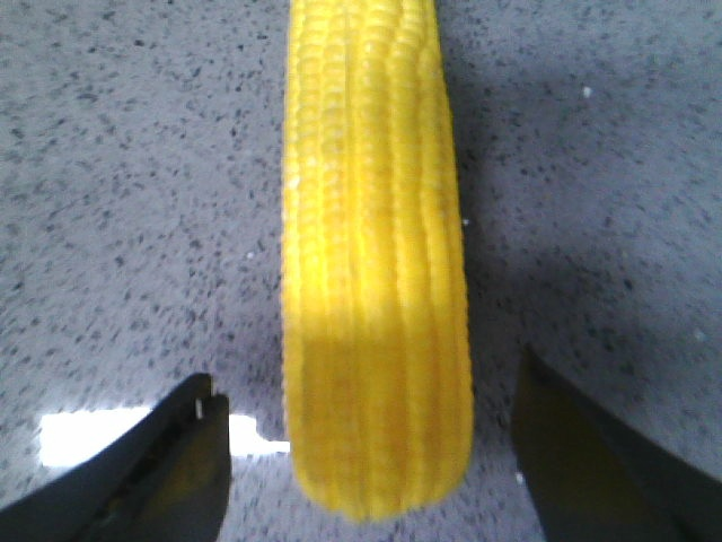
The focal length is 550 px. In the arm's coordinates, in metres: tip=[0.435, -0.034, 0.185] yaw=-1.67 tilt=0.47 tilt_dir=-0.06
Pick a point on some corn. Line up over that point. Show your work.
Corn: at (377, 367)
Where the gripper would land: (372, 398)
Gap right in the picture ≈ 0.001 m
Gap up in the picture ≈ 0.007 m
Picture right, in the arm's axes = (cos(yaw), sin(yaw)) = (cos(-1.67), sin(-1.67)) = (-0.099, -0.995)
Picture up, in the arm's axes = (-sin(yaw), cos(yaw)) = (0.995, -0.099)
Move = gap right · picture right + gap up · picture up = 0.001 · (-0.099, -0.995) + 0.007 · (0.995, -0.099) = (0.007, -0.002) m
New position = tip + move = (0.435, -0.034) + (0.007, -0.002) = (0.442, -0.036) m
Length of the move = √(0.007² + (-0.002)²) = 0.007 m
Already lined up (within 0.02 m)? 0.007 < 0.02, so yes
